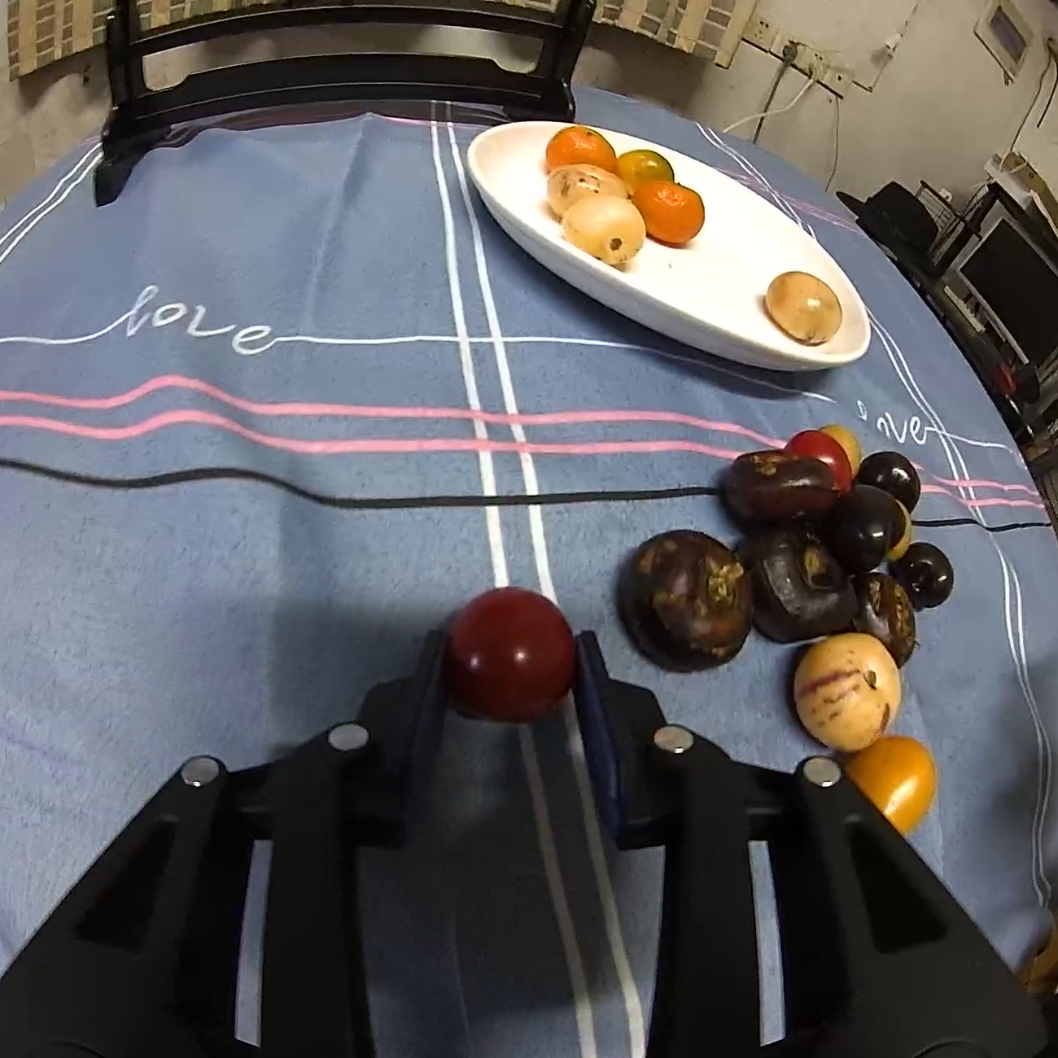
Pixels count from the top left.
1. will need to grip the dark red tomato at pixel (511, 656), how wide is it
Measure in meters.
0.030
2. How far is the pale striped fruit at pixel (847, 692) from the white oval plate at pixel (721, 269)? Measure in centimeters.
24.8
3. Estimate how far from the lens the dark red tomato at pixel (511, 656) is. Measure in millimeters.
105
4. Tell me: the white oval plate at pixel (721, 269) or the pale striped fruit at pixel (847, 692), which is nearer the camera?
pale striped fruit
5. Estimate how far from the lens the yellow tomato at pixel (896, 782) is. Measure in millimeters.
102
